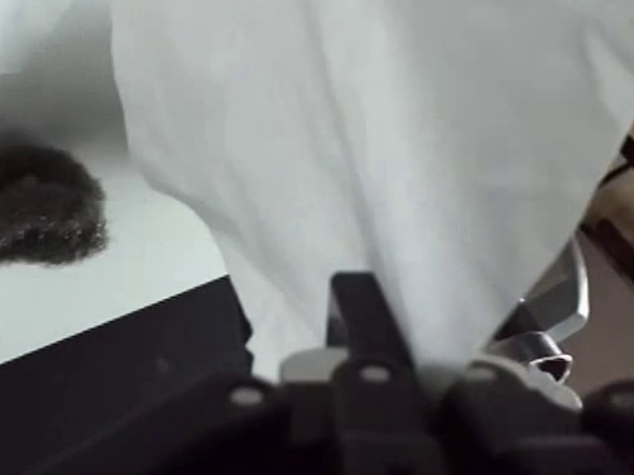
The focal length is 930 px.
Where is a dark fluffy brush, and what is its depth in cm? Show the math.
Location: (17, 201)
Endpoints: (17, 141), (20, 261)
Span in pixels = √((20 − 17)² + (261 − 141)²) = 120 px
Real span ≈ 6.7 cm
Depth = focal length × real span ÷ span in pixels = 930 × 6.7 ÷ 120 = 51.9 cm
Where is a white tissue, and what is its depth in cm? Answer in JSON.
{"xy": [454, 119], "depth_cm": 14.3}
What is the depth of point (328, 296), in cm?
16.1
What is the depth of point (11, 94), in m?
0.493
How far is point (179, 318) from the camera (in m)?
0.785
